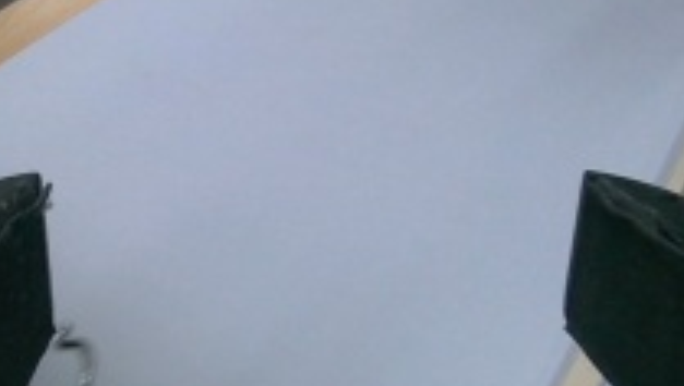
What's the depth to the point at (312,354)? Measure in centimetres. 29.1 centimetres
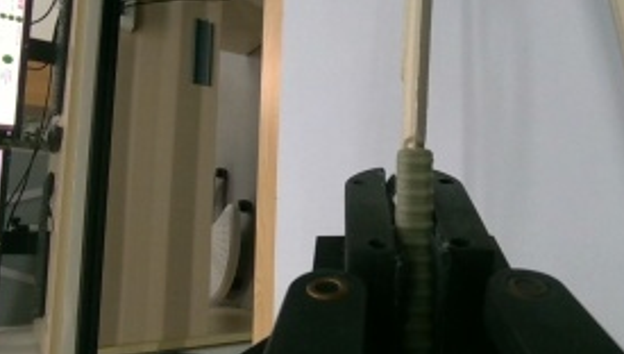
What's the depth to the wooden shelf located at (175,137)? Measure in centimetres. 151.2 centimetres
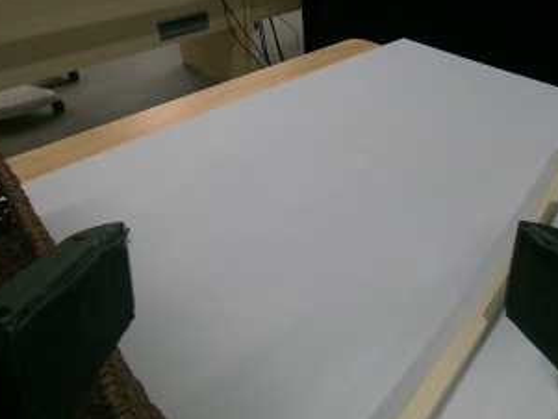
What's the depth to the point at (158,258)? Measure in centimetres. 31.5 centimetres
